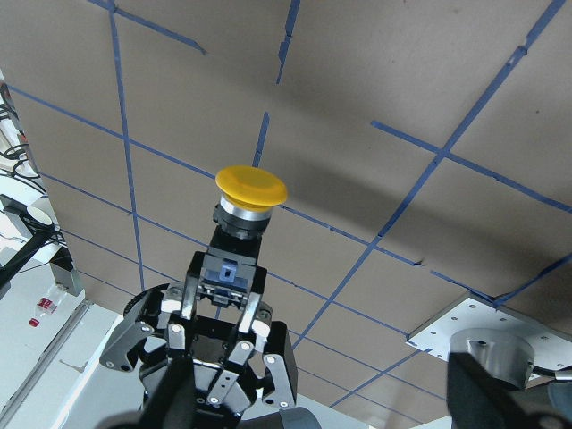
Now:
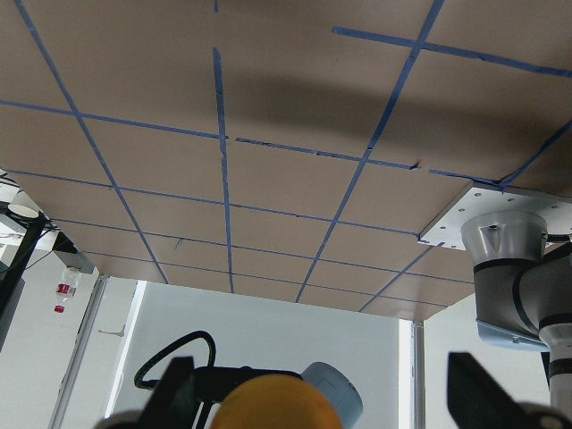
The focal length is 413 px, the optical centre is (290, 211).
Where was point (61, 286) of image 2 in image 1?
[44, 300]
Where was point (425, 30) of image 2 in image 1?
[451, 142]
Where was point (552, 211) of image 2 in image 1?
[541, 341]
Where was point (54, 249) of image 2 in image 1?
[51, 262]
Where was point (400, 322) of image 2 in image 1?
[370, 428]
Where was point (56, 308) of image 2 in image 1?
[31, 321]
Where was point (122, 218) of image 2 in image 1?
[129, 246]
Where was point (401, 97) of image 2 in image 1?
[417, 197]
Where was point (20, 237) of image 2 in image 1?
[22, 242]
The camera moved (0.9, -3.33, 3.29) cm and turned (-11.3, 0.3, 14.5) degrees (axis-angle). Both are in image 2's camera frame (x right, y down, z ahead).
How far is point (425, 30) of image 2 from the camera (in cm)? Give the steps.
Match in image 1: (451, 142)
Lens distortion: small
Without the rotation = (451, 142) rotated by (11.3, -0.3, -14.5) degrees = (424, 14)
Shift in y = 14 - 30 = -16 px
Pixels from centre = 14 - 211 = -197 px
Depth = (focal length × move down - pixels from centre × move ahead) / shift = (413 × (-3.33) - (-197) × 3.29) / (-16) = (-1375.29 - (-648.13)) / (-16) = -727.16 / (-16) = 45.4 cm
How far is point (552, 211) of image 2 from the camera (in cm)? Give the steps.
Match in image 1: (541, 341)
Lens distortion: small
Without the rotation = (541, 341) rotated by (11.3, -0.3, -14.5) degrees = (545, 193)
Shift in y = 193 - 211 = -18 px
Pixels from centre = 193 - 211 = -18 px
Depth = (focal length × move down - pixels from centre × move ahead) / shift = (413 × (-3.33) - (-18) × 3.29) / (-18) = (-1375.29 - (-59.22)) / (-18) = -1316.07 / (-18) = 73.1 cm
